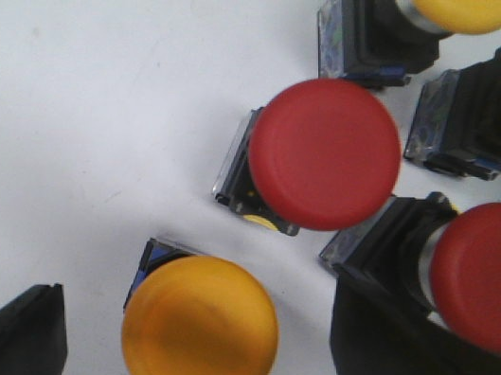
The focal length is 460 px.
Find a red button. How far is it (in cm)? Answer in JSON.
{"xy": [325, 144], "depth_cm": 11.6}
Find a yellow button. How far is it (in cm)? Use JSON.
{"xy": [201, 322], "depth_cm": 11.2}
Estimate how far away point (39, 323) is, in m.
0.099
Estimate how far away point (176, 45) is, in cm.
18.7
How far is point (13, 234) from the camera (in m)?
0.180
